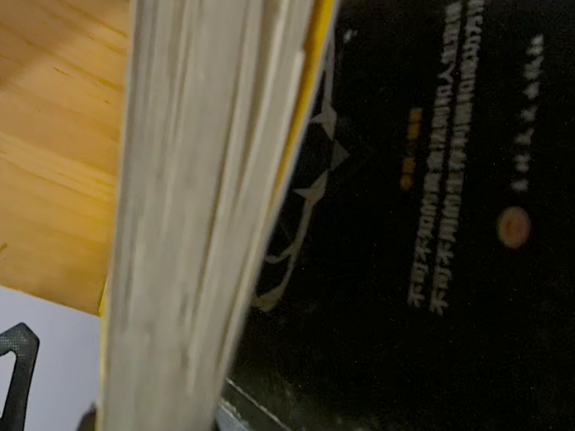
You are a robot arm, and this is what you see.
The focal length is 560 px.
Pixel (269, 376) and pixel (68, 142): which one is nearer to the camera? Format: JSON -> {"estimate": "pixel (269, 376)"}
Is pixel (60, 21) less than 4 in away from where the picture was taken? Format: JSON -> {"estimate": false}
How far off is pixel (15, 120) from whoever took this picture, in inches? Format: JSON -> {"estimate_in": 9.2}
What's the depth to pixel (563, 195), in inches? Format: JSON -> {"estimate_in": 3.9}
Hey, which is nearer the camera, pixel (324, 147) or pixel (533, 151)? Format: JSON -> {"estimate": "pixel (533, 151)"}
